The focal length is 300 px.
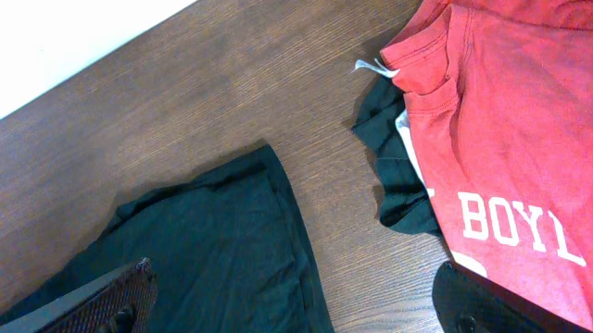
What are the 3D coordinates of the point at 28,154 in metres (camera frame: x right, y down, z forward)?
(-0.349, -0.016, 0.392)

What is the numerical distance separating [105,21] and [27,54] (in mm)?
91

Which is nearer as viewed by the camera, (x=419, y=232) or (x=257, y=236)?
(x=419, y=232)

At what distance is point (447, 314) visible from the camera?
0.088 meters

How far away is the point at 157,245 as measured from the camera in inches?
13.53

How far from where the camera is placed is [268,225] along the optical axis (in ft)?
1.052

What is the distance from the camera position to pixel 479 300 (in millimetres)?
73

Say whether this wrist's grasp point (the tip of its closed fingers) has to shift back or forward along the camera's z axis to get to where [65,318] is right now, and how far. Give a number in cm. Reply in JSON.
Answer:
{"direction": "back", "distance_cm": 3.5}

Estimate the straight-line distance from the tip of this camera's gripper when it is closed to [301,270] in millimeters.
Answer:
228

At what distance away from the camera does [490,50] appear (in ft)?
0.891

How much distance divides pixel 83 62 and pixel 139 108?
98 millimetres

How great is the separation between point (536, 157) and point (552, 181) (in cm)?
2.4

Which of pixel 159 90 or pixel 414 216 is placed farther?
pixel 159 90

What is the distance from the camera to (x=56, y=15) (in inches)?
11.88

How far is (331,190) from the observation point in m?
0.314

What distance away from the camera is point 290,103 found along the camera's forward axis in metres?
0.329

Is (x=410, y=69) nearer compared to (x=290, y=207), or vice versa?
(x=410, y=69)

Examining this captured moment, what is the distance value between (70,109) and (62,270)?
0.202 m

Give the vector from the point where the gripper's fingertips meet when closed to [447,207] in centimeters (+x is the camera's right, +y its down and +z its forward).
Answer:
(14.0, 0.3, 17.7)

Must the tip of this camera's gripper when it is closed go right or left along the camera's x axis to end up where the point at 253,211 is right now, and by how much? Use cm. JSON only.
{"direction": "left", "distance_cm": 4.3}

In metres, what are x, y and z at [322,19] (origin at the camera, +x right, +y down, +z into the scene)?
(0.032, -0.161, 0.329)

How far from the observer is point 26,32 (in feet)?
1.005

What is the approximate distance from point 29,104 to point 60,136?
69mm

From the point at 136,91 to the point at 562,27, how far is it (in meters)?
0.445

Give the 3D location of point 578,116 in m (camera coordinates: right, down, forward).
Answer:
(0.244, -0.043, 0.256)
